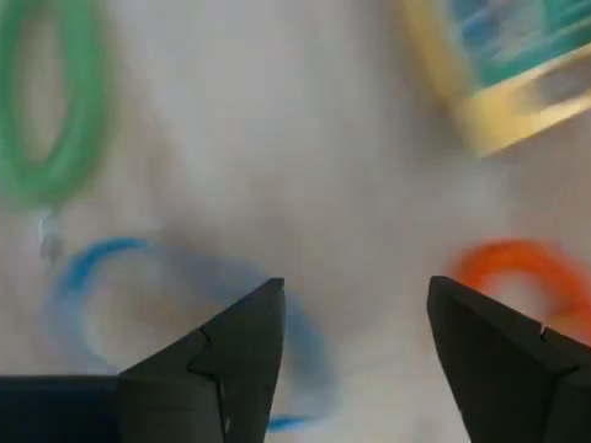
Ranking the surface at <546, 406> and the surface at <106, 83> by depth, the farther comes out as the surface at <106, 83>.
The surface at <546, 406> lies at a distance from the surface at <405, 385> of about 0.073m.
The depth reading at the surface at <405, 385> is 0.126m.
